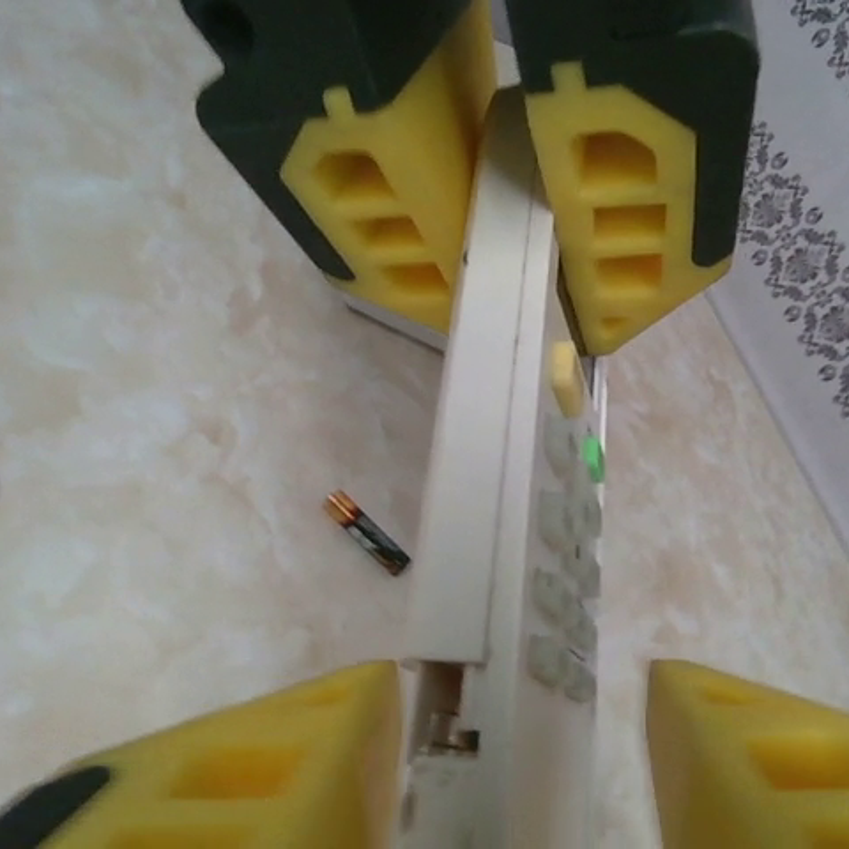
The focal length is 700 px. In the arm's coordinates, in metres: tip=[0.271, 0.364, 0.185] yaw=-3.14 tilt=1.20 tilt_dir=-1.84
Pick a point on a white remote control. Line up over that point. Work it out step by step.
White remote control: pixel (504, 480)
Spot straight below the gripper: (525, 694)
Error right in the picture ≈ -0.018 m
Error up in the picture ≈ 0.016 m
Picture right, in the arm's axes = (cos(yaw), sin(yaw)) = (cos(-3.14), sin(-3.14)) = (-1.000, -0.002)
Picture up, in the arm's axes = (-sin(yaw), cos(yaw)) = (0.002, -1.000)
Move = error right * picture right + error up * picture up = -0.018 * (-1.000, -0.002) + 0.016 * (0.002, -1.000) = (0.018, -0.016) m
New position = tip + move = (0.271, 0.364) + (0.018, -0.016) = (0.289, 0.348) m
Length of the move = sqrt(0.018^2 + (-0.016)^2) = 0.024 m
Already lined up (within 0.02 m)? 0.024 >= 0.02, so no
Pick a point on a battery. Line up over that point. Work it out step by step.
Battery: pixel (365, 533)
Spot straight below the gripper: (525, 694)
Error right in the picture ≈ 0.036 m (as if seen from straight overhead; perspective puts the point's pixel left of the landing spot)
Error up in the picture ≈ 0.114 m
Picture right, in the arm's axes = (cos(yaw), sin(yaw)) = (cos(-3.14), sin(-3.14)) = (-1.000, -0.002)
Picture up, in the arm's axes = (-sin(yaw), cos(yaw)) = (0.002, -1.000)
Move = error right * picture right + error up * picture up = 0.036 * (-1.000, -0.002) + 0.114 * (0.002, -1.000) = (-0.036, -0.114) m
New position = tip + move = (0.271, 0.364) + (-0.036, -0.114) = (0.235, 0.250) m
Length of the move = sqrt((-0.036)^2 + (-0.114)^2) = 0.120 m
Already lined up (within 0.02 m)? 0.120 >= 0.02, so no
